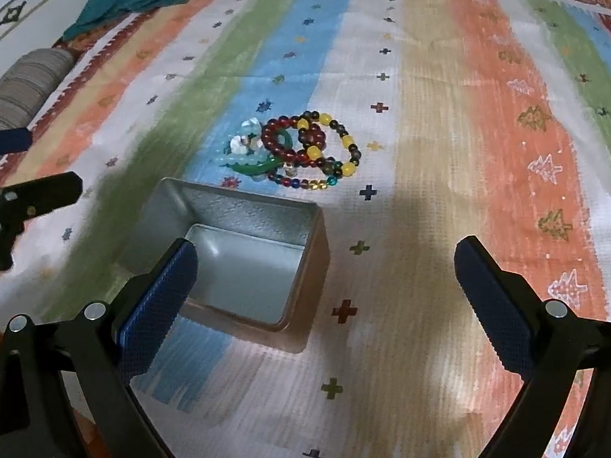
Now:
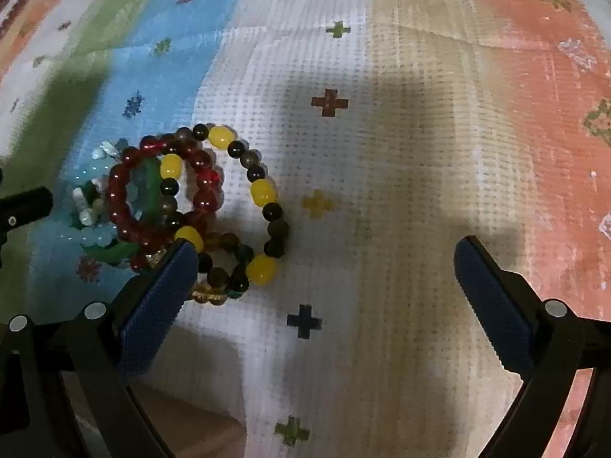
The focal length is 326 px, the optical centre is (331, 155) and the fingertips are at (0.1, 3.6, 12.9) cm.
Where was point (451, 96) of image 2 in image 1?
[439, 106]
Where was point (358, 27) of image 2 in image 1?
[394, 76]
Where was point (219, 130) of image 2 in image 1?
[325, 115]
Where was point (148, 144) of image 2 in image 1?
[283, 119]
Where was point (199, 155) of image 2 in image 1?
[314, 125]
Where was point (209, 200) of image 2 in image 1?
[320, 142]
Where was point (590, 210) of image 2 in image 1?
[521, 159]
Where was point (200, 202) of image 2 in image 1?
[316, 143]
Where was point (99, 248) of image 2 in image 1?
[249, 165]
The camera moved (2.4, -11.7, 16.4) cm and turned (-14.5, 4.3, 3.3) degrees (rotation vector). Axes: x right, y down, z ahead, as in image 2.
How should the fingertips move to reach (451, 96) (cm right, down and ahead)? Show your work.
Same point in image 1: (439, 106)
Lens distortion: small
With the camera's turn undone = (439, 106) rotated by (14.5, -4.3, -3.3) degrees = (414, 12)
Disparity in y = 12 - 96 = -84 px
Pixels from centre = 12 - 155 = -143 px
Depth = (focal length × move down - pixels from centre × move ahead) / disparity = (326 × (-11.7) - (-143) × 16.4) / (-84) = (-3814.2 - (-2345.2)) / (-84) = -1469 / (-84) = 17.5 cm
Right of the camera ≈ 6.8 cm
Down from the camera ≈ -3.3 cm
Offset = (right, down, depth) - fingertips = (6.8, -3.3, 17.5) - (0.1, 3.6, 12.9) = (6.7, -6.9, 4.6) cm
Between the fingers? no
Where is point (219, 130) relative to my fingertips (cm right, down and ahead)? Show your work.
Same point in image 1: (325, 115)
Lens distortion: small
With the camera's turn undone = (325, 115) rotated by (14.5, -4.3, -3.3) degrees = (294, 27)
Disparity in y = 27 - 130 = -103 px
Pixels from centre = 27 - 155 = -128 px
Depth = (focal length × move down - pixels from centre × move ahead) / disparity = (326 × (-11.7) - (-128) × 16.4) / (-103) = (-3814.2 - (-2099.2)) / (-103) = -1715 / (-103) = 16.7 cm
Right of the camera ≈ -5.9 cm
Down from the camera ≈ -1.3 cm
Offset = (right, down, depth) - fingertips = (-5.9, -1.3, 16.7) - (0.1, 3.6, 12.9) = (-6.0, -4.9, 3.8) cm
Between the fingers? no
